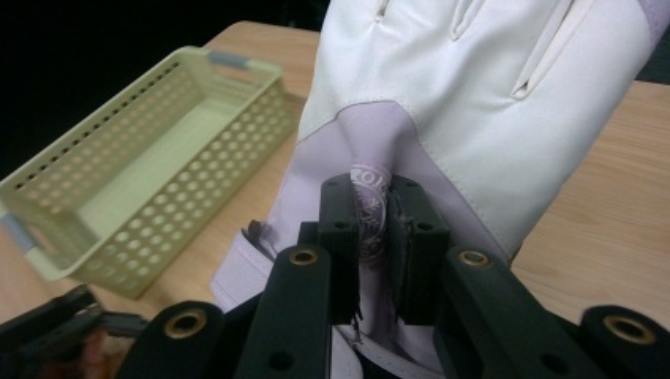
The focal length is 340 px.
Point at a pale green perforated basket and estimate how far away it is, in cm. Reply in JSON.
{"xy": [48, 196], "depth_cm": 41.4}
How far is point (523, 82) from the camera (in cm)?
10.1
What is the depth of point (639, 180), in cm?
29.3
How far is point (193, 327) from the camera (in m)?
0.055
